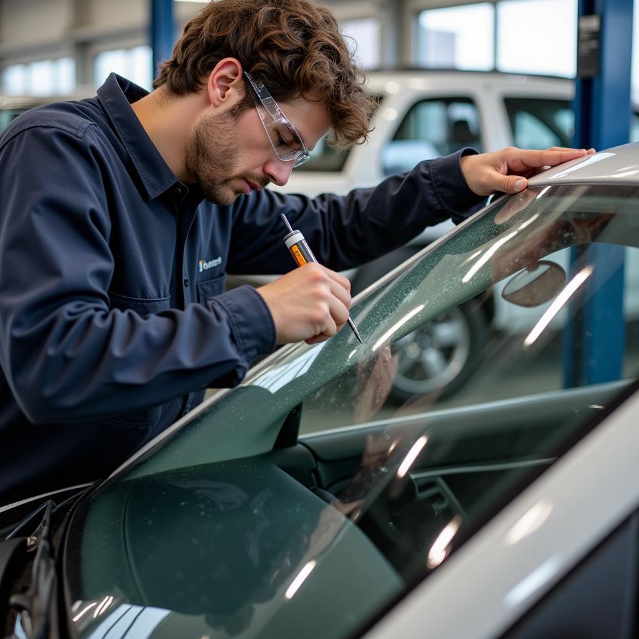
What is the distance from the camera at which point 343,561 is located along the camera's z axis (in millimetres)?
1047

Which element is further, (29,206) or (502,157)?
(502,157)

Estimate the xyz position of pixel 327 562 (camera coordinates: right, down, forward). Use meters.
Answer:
(0.01, 0.31, 1.05)

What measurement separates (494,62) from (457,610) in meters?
9.67

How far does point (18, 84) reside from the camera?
56.3 feet

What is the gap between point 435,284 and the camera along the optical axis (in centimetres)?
157

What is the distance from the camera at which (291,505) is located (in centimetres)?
126

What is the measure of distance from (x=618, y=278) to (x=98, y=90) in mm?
1058

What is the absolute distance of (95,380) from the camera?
1.13 meters

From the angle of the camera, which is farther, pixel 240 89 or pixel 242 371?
pixel 240 89

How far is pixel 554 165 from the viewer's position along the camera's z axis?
5.38 ft

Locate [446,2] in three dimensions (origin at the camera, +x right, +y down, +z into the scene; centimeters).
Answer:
(150, -376, 975)

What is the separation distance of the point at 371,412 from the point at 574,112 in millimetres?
1626

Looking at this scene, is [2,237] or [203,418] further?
[203,418]

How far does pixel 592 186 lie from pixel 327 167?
9.88 feet

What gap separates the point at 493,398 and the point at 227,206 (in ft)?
2.49

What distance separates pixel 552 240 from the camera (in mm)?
1463

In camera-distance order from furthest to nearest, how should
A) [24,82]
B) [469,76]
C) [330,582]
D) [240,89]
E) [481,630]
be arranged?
[24,82] → [469,76] → [240,89] → [330,582] → [481,630]

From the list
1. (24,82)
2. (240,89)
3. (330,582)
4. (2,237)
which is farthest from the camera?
(24,82)

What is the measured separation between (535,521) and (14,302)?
761 millimetres

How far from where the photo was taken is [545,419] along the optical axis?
5.59 feet

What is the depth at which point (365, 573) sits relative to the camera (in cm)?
100

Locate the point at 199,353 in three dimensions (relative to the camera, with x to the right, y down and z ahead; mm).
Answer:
(-172, 48, 1180)
